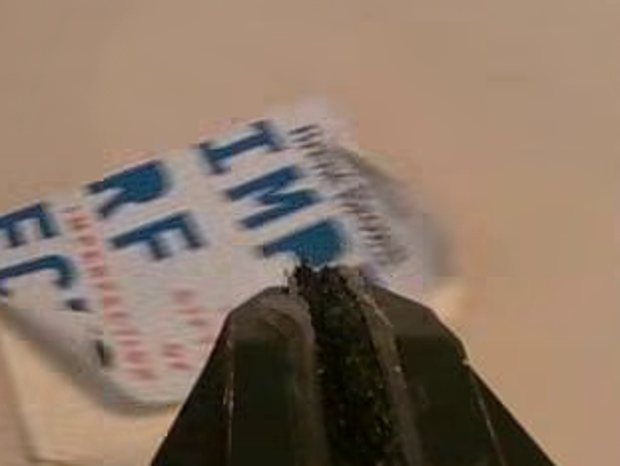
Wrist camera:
[INFO] the book seen at (192,245) to the point at (104,76) dist: 12.1 centimeters
[INFO] the point at (539,42) to the point at (20,226) dist: 28.6 centimeters
[INFO] the book seen at (192,245) camera depth: 36.0 centimeters
[INFO] 3D distance between the point at (122,241) and the point at (371,180): 11.6 centimeters
[INFO] the point at (539,42) vs the point at (20,226) depth delta: 8.1 centimeters
[INFO] the point at (371,180) camera depth: 37.3 centimeters
[INFO] viewer distance to the point at (282,347): 7.9 centimeters
[INFO] closer to viewer the point at (122,241) vs the point at (104,76): The point at (122,241)
